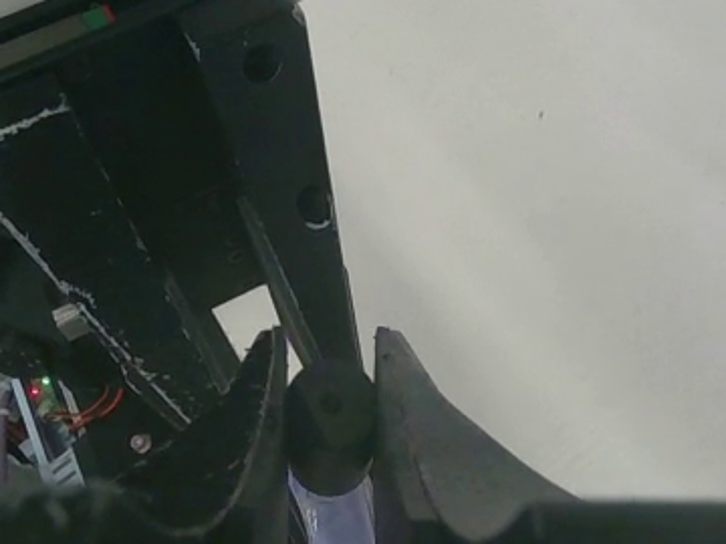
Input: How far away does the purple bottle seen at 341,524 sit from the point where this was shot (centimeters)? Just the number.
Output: 16.1
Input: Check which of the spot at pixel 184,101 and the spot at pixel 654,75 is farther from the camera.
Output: spot at pixel 654,75
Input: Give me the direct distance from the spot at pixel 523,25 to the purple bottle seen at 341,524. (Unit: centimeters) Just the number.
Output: 51.0
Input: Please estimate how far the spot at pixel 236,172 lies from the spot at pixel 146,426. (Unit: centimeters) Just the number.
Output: 42.2
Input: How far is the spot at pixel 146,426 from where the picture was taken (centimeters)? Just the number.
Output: 54.0
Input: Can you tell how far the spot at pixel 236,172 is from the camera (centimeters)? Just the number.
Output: 15.8
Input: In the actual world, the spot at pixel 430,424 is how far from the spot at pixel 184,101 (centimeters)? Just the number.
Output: 9.2
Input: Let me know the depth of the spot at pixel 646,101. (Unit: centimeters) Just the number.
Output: 53.0
